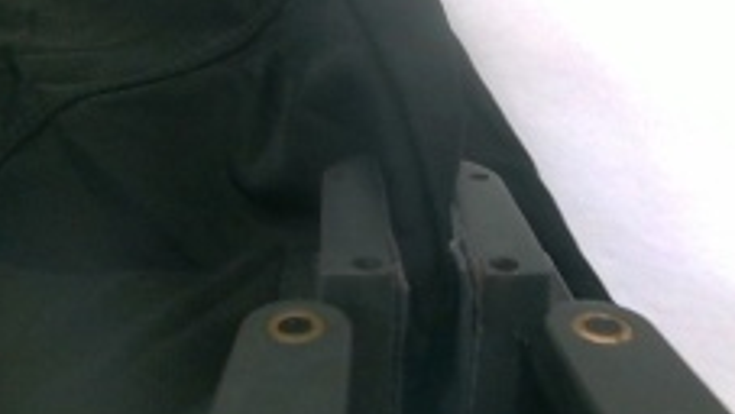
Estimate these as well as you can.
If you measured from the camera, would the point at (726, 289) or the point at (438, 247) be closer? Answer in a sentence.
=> Looking at the point at (726, 289) and the point at (438, 247), what sits nearer the lens is the point at (438, 247).
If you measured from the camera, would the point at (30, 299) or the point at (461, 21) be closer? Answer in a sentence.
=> Looking at the point at (30, 299) and the point at (461, 21), what sits nearer the lens is the point at (30, 299).
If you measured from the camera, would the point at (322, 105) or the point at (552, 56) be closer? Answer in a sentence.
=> Looking at the point at (322, 105) and the point at (552, 56), what sits nearer the lens is the point at (322, 105).
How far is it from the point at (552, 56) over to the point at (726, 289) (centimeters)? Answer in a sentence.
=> From the point at (552, 56) to the point at (726, 289) it is 7.0 centimeters.
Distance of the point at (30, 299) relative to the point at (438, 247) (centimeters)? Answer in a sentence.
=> The distance separating the point at (438, 247) and the point at (30, 299) is roughly 9.9 centimeters.
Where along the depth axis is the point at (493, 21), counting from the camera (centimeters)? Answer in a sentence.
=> The distance between the camera and the point at (493, 21) comes out to 18.9 centimeters.
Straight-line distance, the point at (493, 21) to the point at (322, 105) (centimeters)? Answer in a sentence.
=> As the crow flies, the point at (493, 21) to the point at (322, 105) is 7.3 centimeters.
